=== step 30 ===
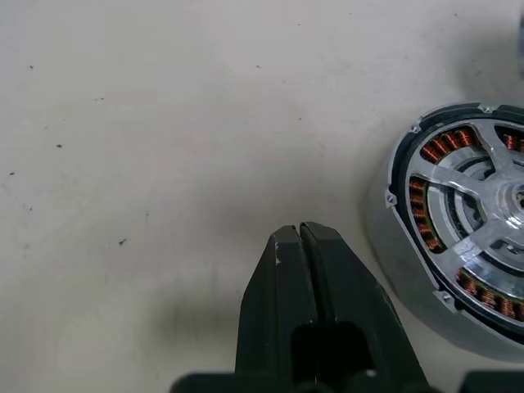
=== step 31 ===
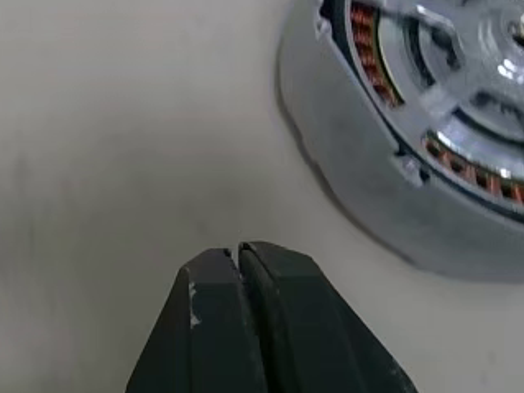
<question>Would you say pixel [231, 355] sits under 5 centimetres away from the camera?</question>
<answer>Nope.</answer>
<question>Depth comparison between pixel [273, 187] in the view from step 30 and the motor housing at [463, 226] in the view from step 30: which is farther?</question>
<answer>Pixel [273, 187] in the view from step 30.</answer>
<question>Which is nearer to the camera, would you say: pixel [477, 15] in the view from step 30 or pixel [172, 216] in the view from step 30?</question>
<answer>Pixel [172, 216] in the view from step 30.</answer>
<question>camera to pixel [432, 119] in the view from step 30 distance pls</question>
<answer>12.7 centimetres.</answer>
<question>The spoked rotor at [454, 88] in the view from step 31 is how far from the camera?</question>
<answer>13.8 centimetres.</answer>
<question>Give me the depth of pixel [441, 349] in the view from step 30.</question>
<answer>11.1 centimetres.</answer>
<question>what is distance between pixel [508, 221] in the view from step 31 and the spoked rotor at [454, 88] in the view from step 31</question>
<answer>2.9 centimetres.</answer>
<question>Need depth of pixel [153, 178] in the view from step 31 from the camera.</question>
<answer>13.1 centimetres.</answer>
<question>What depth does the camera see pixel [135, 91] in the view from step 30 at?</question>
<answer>14.6 centimetres.</answer>
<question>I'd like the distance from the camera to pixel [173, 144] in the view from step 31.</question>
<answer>13.6 centimetres.</answer>
